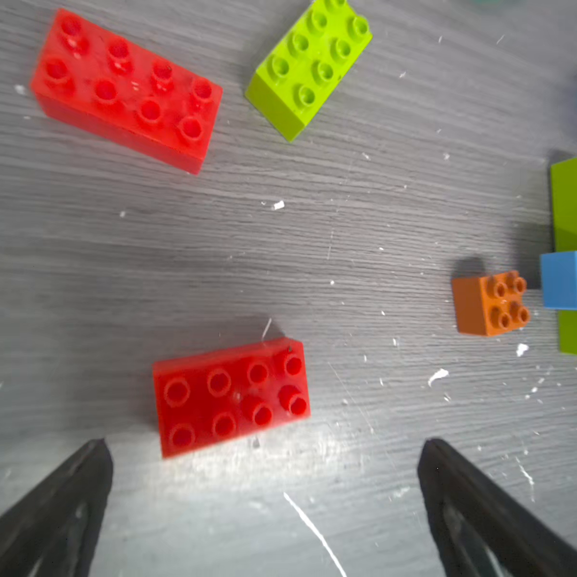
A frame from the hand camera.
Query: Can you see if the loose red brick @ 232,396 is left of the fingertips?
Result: yes
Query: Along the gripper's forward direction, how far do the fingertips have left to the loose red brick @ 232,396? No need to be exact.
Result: ~3 centimetres
